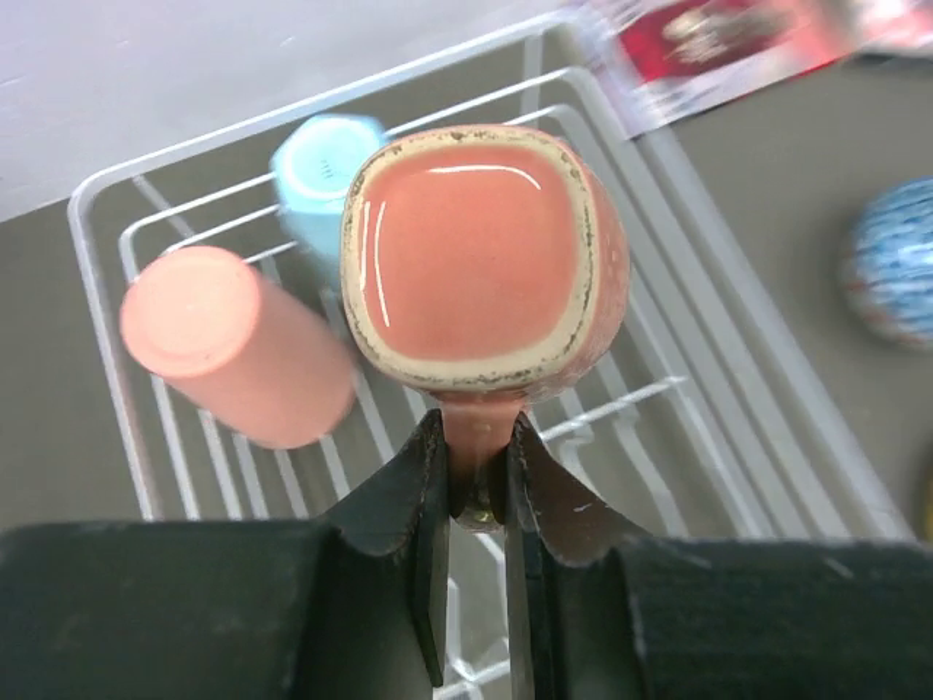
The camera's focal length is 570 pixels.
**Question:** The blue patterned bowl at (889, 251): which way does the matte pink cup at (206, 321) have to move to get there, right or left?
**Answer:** Right.

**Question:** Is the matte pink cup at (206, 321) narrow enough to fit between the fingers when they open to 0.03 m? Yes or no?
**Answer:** No.

